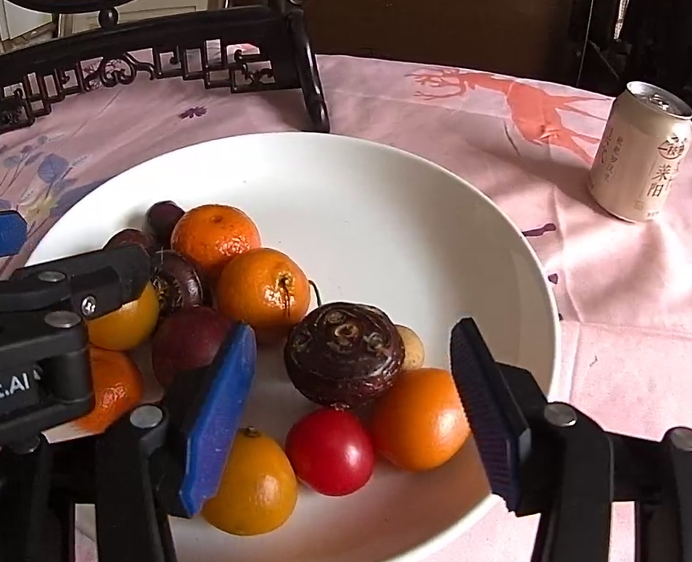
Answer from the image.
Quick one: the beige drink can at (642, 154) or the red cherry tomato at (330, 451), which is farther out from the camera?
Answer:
beige drink can
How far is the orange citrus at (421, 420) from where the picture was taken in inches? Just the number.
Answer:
5.7
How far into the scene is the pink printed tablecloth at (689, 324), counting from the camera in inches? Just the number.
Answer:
7.9
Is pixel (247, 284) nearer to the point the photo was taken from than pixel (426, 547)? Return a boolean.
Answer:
False
